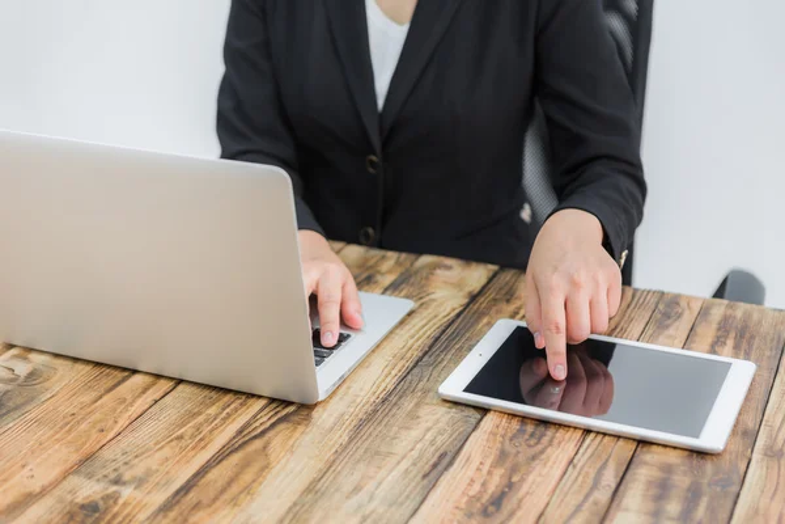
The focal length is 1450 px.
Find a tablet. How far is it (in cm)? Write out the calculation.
Location: (609, 388)
Edges: (457, 370), (742, 401)
Size in pixels = √((742 - 457)² + (401 - 370)²) = 287 px
Actual size ≈ 23.0 cm
Depth = focal length × actual size / size in pixels = 1450 × 23.0 / 287 = 116.2 cm
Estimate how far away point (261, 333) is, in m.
1.117
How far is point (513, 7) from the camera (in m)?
1.516
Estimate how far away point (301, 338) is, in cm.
110.8
